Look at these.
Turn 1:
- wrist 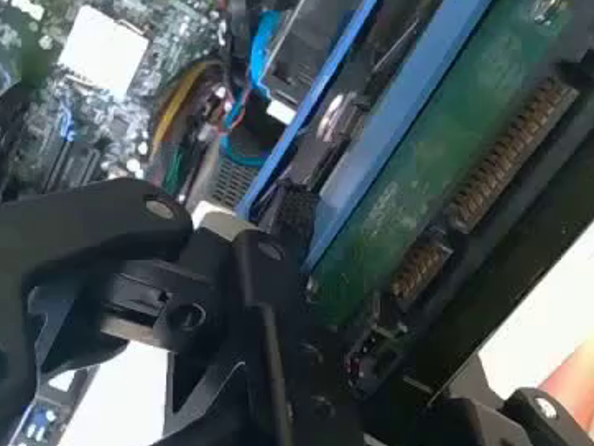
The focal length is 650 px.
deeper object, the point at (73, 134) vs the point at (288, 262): point at (73, 134)
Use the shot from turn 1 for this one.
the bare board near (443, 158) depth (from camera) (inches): 4.0
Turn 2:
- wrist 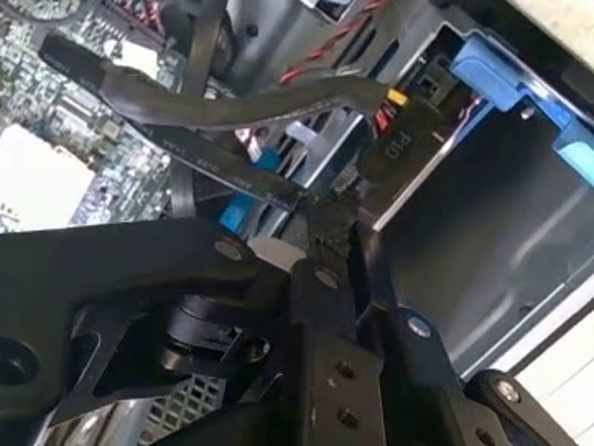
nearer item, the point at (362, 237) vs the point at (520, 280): point at (362, 237)
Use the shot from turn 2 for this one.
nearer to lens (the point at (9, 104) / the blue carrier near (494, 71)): blue carrier near (494, 71)
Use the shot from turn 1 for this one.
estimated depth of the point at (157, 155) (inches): 14.6
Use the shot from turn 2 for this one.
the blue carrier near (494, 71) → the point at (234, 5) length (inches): 6.7
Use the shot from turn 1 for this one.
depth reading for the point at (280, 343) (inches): 3.5
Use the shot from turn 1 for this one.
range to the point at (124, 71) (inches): 16.7
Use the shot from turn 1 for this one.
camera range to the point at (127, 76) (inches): 16.7
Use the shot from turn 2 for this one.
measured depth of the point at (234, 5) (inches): 11.3
